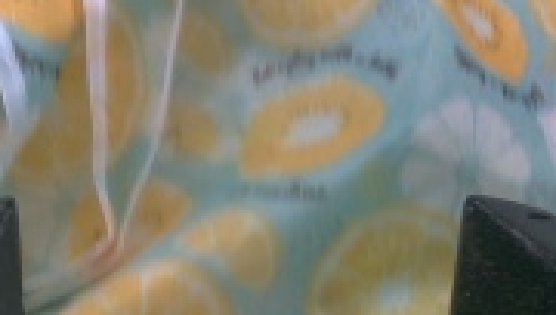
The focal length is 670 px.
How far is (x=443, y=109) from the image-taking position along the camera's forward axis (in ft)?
0.691

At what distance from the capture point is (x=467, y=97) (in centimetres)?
21.5

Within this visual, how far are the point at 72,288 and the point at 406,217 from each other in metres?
0.102

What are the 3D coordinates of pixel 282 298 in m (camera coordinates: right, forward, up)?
(0.001, 0.197, -0.041)

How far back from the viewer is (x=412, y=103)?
20.9cm

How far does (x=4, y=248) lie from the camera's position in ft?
0.293

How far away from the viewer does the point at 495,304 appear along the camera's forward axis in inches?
3.73

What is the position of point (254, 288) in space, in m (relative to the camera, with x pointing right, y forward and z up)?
(-0.007, 0.194, -0.038)

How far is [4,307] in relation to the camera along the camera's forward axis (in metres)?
0.089

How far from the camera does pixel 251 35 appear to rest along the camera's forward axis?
8.88 inches

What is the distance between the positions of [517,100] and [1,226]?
0.599ft

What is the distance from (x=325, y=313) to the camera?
20.1 cm

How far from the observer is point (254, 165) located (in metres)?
0.208

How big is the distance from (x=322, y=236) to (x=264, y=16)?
7.6 centimetres

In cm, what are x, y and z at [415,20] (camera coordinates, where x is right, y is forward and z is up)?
(4.1, 22.0, 4.2)
